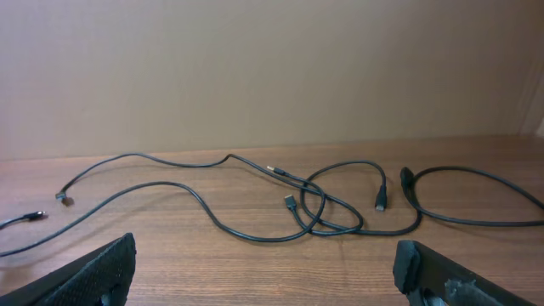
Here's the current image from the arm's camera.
The distance of the surface at (x=444, y=172) from the surface at (x=455, y=122) is about 17.6 cm.
Between the surface at (x=444, y=172) and the surface at (x=539, y=106), the one closer to the camera is the surface at (x=444, y=172).
The distance from the surface at (x=194, y=127) to the surface at (x=100, y=16) is 27.7 cm.
In this photo, of the surface at (x=406, y=175) and the surface at (x=100, y=16), the one closer to the camera is the surface at (x=406, y=175).
The camera is separated from the surface at (x=146, y=115) by 61.7 cm.
The distance from the surface at (x=146, y=115) to the surface at (x=406, y=175) is 54.4 cm.
